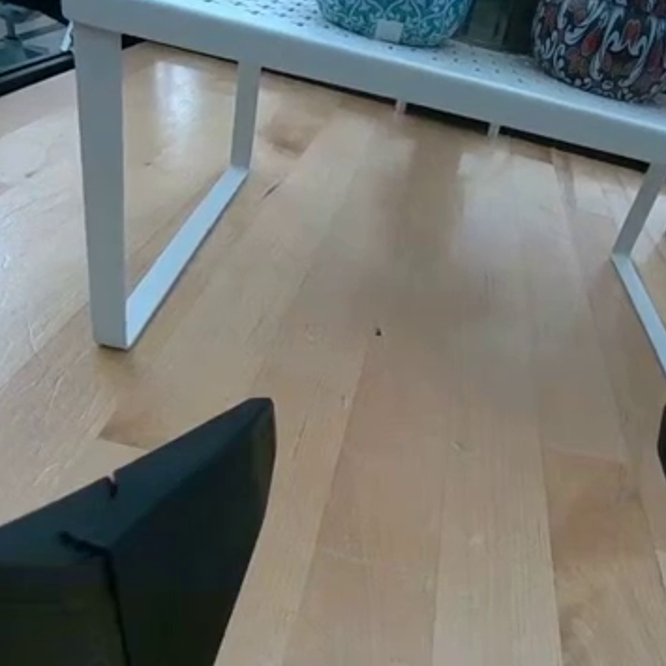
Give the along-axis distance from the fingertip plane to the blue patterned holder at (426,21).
About 14.2 centimetres, forward only.

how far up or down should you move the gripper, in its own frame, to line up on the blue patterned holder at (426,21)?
Move 8.2 centimetres up.

